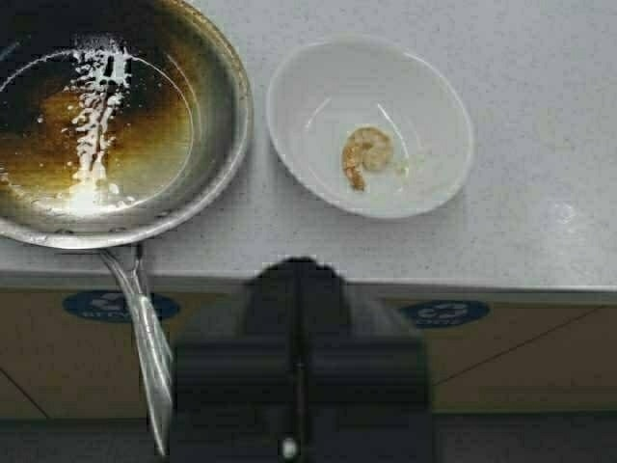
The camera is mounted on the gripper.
Query: Depth reading at the point at (31, 69)?
Result: approximately 45.5 cm
Query: How far from the camera would you say the point at (28, 55) is?
Result: approximately 45.4 cm
Query: Can you measure the point at (340, 264) to the point at (28, 55)?
Result: approximately 26.7 cm
Query: Does the point at (340, 264) sit beyond the 70 cm mark from the camera? (Y/N)
Result: N
